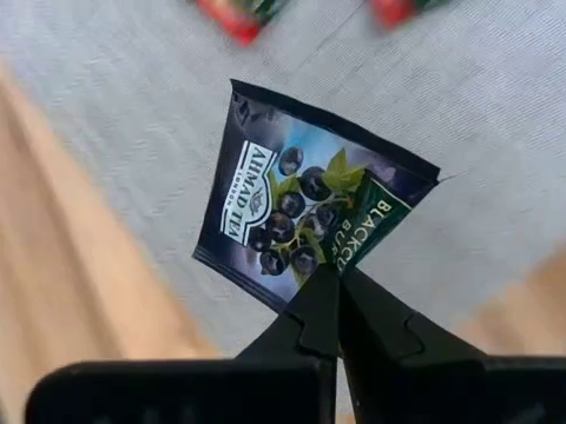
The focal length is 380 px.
**Question:** Please compare the black tea sachet at column 298, row 201 and the spot at column 67, row 48 and say which is nearer to the camera.
**Answer:** The black tea sachet at column 298, row 201.

**Question:** What's nearer the camera in this picture, the spot at column 133, row 194 or the spot at column 347, row 24?
**Answer:** The spot at column 347, row 24.

**Question:** Say the depth of the spot at column 212, row 107. (in m)
**Answer:** 0.185 m.

**Question:** Give the depth of the spot at column 257, row 35 relative to the camera. (in m)
**Answer:** 0.179 m.

